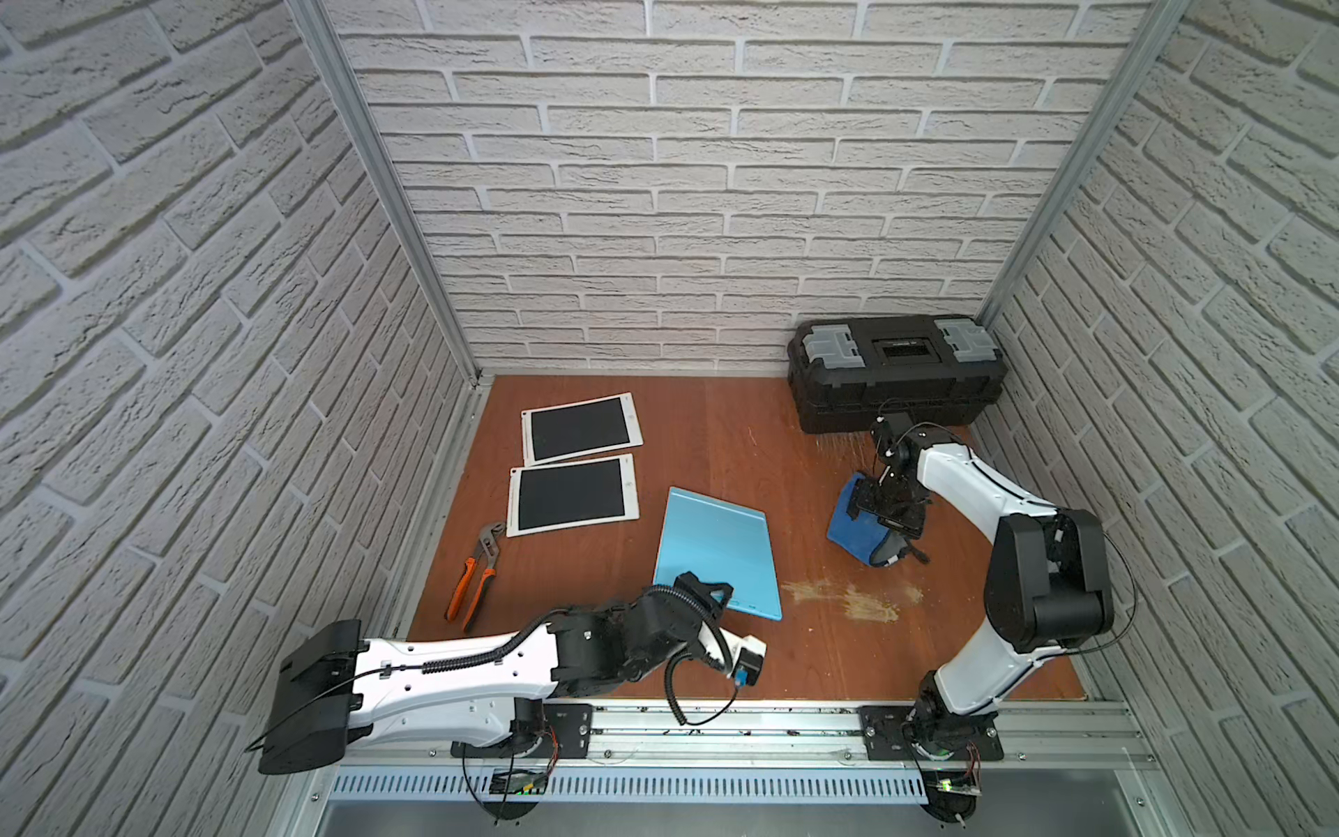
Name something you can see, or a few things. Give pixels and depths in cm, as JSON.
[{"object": "small white drawing tablet", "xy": [586, 427], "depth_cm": 112.6}, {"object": "black plastic toolbox", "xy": [849, 373], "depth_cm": 99.9}]
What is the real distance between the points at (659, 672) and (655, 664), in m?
0.02
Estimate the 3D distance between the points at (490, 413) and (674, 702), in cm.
80.2
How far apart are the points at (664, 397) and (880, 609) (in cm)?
63.2
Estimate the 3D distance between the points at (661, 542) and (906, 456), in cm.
38.2
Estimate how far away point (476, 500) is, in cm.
100.0
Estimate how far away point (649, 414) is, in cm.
114.8
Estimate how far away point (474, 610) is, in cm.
85.8
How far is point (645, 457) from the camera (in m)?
1.08
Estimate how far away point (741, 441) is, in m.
1.11
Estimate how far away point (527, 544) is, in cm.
95.2
